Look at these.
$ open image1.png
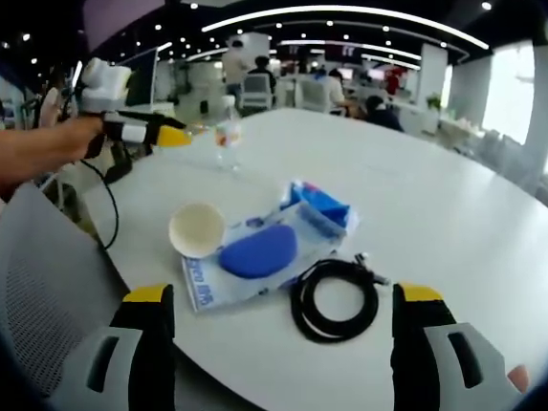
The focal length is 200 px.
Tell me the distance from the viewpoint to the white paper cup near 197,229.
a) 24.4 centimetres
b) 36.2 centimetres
a
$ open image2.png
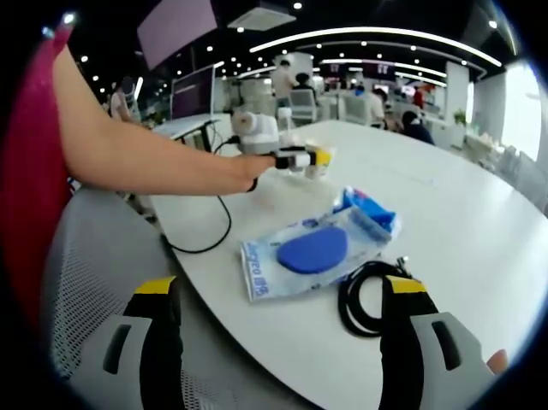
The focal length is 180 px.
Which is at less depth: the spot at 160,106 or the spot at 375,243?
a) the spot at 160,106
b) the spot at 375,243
b
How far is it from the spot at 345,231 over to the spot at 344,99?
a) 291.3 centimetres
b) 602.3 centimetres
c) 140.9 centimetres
a
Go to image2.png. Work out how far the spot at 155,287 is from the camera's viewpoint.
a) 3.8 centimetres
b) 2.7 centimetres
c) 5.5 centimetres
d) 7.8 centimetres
d
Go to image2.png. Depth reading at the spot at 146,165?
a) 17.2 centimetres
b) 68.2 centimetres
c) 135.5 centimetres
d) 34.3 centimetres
a
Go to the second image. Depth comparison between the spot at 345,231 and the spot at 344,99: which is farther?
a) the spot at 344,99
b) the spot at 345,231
a
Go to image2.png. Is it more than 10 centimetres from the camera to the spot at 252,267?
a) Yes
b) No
a
